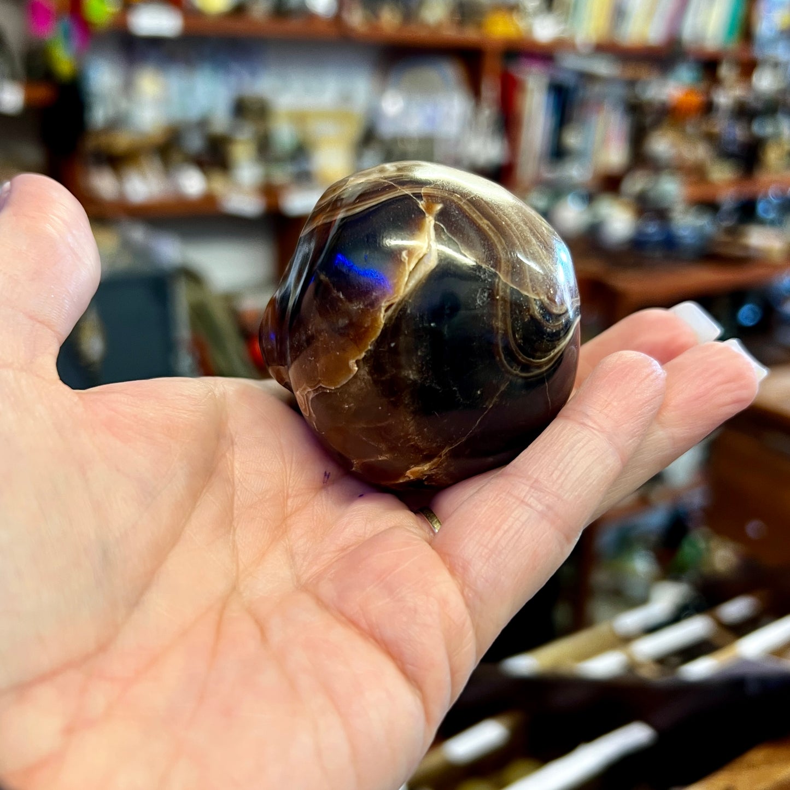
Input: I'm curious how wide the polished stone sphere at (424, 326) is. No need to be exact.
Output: It measures about 6 centimeters.
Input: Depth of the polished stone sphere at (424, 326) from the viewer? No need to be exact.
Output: It's 19 centimeters away.
